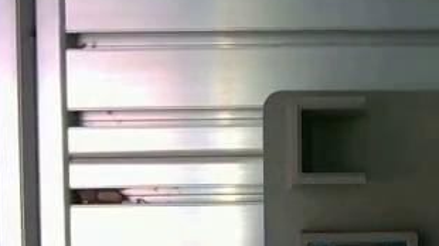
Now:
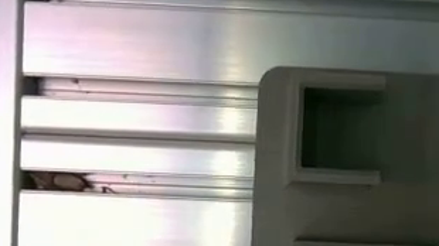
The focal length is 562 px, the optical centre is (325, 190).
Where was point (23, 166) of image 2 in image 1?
[72, 185]
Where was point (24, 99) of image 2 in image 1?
[70, 130]
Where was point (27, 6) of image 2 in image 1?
[68, 53]
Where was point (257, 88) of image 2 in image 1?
[261, 110]
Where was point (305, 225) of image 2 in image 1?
[307, 220]
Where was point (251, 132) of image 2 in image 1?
[259, 146]
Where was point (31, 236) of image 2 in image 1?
[81, 244]
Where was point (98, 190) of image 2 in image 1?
[133, 201]
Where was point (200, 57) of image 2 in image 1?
[212, 87]
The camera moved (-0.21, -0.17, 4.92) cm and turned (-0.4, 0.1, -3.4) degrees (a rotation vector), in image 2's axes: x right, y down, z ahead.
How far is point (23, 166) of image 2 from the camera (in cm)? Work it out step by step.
Same point in image 1: (72, 185)
Lens distortion: small
With the camera's turn undone = (72, 185) rotated by (0.4, -0.1, 3.4) degrees = (72, 166)
Shift in x = 72 − 23 = 49 px
Pixels from centre = 72 − 325 = -253 px
Depth = (focal length × move right − pixels from centre × move ahead) ÷ shift = (562 × (-0.21) − (-253) × 4.92) ÷ 49 = (-118.02 − (-1244.76)) ÷ 49 = 1126.74 ÷ 49 = 23.0 cm
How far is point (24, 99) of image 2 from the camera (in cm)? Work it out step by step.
Same point in image 1: (70, 130)
Lens distortion: small
With the camera's turn undone = (70, 130) rotated by (0.4, -0.1, 3.4) degrees = (73, 111)
Shift in x = 73 − 24 = 49 px
Pixels from centre = 73 − 325 = -252 px
Depth = (focal length × move right − pixels from centre × move ahead) ÷ shift = (562 × (-0.21) − (-252) × 4.92) ÷ 49 = (-118.02 − (-1239.84)) ÷ 49 = 1121.82 ÷ 49 = 22.9 cm
